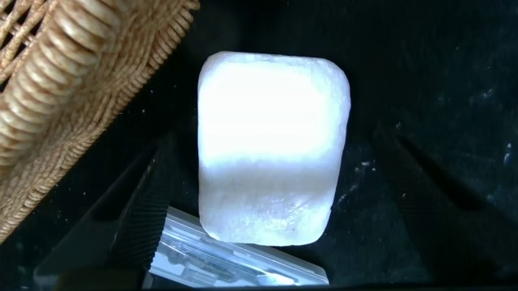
Q: Determine whether the white soap-like block at x=273, y=145 is narrower than 79 millimetres.
A: yes
Q: What is the maximum extent of the white soap-like block at x=273, y=145?
A: I'd say 82 millimetres.
